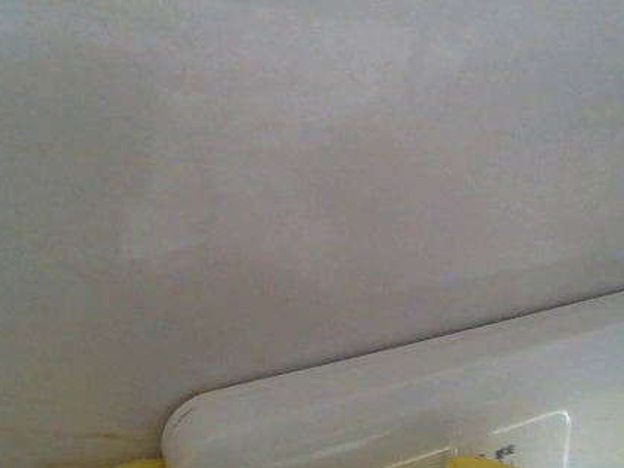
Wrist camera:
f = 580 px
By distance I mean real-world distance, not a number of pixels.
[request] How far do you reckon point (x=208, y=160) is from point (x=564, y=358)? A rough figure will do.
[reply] 0.07 metres
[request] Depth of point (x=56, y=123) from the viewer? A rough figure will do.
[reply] 0.07 metres
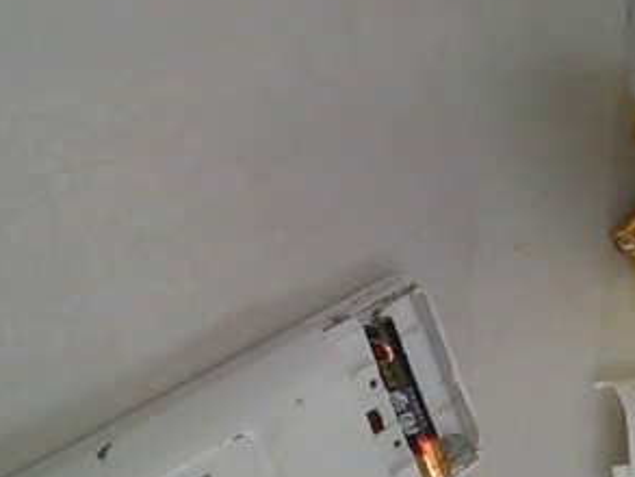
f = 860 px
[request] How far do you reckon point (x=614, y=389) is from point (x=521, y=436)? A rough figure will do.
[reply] 0.04 metres
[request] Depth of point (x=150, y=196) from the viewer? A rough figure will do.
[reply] 0.19 metres
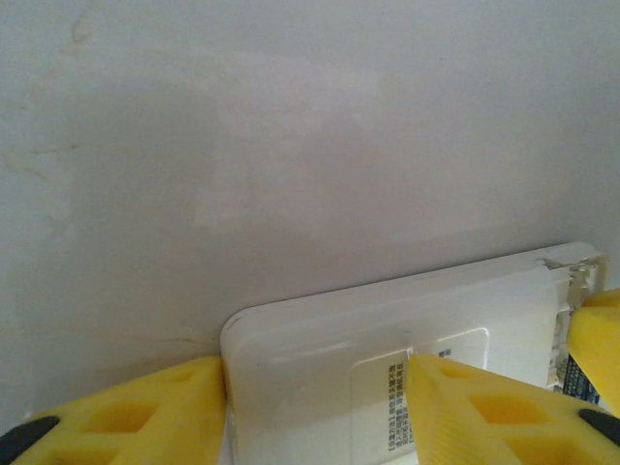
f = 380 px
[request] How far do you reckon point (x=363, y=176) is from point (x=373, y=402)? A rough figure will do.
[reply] 0.05 metres
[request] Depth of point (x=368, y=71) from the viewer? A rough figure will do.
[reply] 0.09 metres
